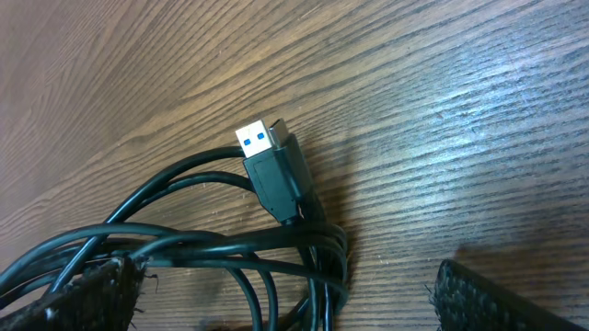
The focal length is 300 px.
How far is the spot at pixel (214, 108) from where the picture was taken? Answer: Roughly 7.7 inches.
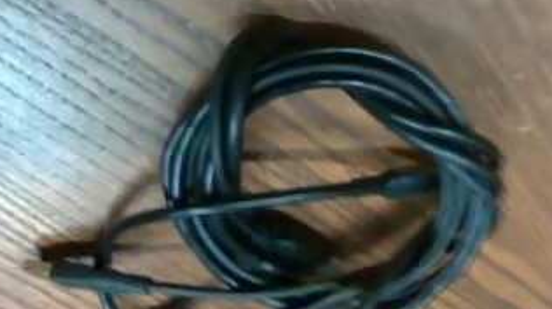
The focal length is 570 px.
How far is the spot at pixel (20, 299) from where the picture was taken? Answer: Roughly 9.1 inches.
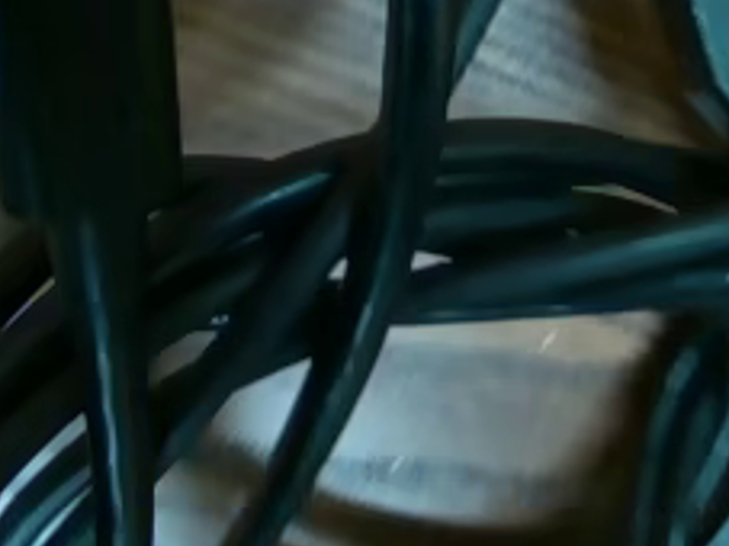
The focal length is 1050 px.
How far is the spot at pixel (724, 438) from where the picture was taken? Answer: Roughly 5.5 inches.
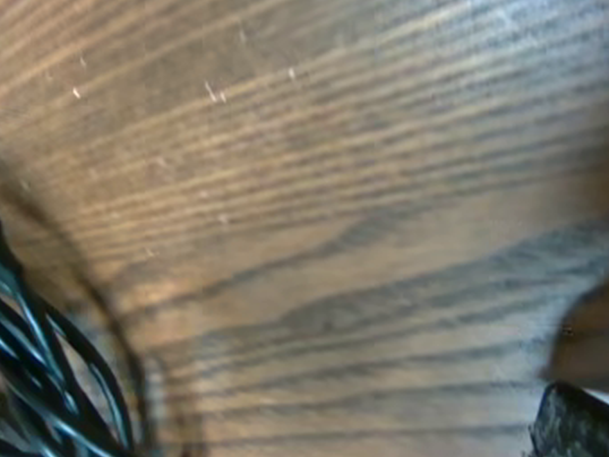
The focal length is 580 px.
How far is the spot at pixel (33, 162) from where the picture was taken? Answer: Roughly 6.2 inches.
